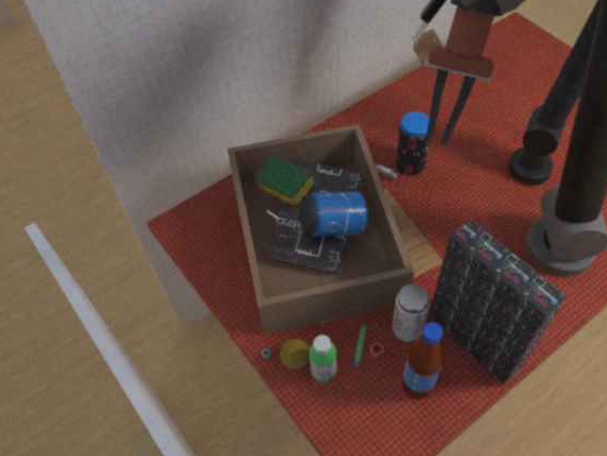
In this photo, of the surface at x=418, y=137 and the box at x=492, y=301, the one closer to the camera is the box at x=492, y=301.
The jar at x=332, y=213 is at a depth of one hundred nineteen centimetres.
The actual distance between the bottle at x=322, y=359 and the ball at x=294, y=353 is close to seven centimetres.
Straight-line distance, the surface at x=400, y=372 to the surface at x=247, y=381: ninety centimetres.
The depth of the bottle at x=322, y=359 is one hundred nine centimetres.
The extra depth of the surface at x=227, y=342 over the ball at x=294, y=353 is ninety centimetres.
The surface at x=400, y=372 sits one hundred seventeen centimetres from the camera.
